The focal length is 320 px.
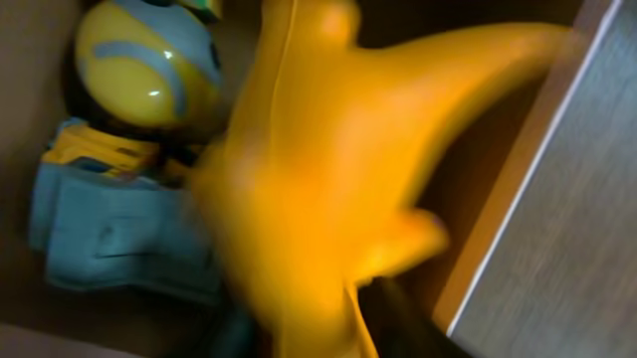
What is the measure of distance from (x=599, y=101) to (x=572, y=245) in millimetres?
95

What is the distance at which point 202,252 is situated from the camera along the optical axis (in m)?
0.14

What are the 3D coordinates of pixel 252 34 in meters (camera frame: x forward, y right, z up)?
(0.173, -0.036, 0.078)

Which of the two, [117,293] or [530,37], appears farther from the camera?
[117,293]

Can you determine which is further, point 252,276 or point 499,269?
point 499,269

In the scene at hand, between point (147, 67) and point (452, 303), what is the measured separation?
14.2cm

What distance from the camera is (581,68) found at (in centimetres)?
8.8

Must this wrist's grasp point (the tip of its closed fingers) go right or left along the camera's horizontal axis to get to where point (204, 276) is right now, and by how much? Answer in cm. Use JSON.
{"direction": "left", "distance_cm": 4.8}

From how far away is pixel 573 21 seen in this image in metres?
0.09

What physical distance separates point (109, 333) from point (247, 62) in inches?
5.53

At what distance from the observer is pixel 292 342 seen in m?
0.07

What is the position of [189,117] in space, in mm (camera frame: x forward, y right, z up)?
(145, -59, 28)

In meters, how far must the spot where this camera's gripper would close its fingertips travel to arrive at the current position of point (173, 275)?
0.07

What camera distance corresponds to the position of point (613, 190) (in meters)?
0.21

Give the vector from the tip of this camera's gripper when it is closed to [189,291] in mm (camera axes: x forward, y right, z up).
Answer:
(43, -55, -14)

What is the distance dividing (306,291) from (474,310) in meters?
0.20

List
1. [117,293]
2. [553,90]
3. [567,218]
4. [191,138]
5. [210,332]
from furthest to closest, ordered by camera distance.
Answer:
[567,218] → [191,138] → [117,293] → [553,90] → [210,332]

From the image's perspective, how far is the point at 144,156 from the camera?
0.484 ft

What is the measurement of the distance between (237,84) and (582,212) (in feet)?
0.77

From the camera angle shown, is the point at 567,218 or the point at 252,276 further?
the point at 567,218

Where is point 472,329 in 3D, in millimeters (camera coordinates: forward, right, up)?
(230, 109, -107)

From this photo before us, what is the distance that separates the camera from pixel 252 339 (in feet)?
0.25

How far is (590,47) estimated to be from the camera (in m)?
0.09

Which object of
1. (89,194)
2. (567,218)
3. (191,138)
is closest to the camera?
(89,194)

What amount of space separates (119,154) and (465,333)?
0.24m

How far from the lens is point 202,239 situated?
0.13 m

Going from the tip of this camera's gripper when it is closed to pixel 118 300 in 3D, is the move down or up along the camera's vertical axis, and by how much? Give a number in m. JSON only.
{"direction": "down", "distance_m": 0.018}
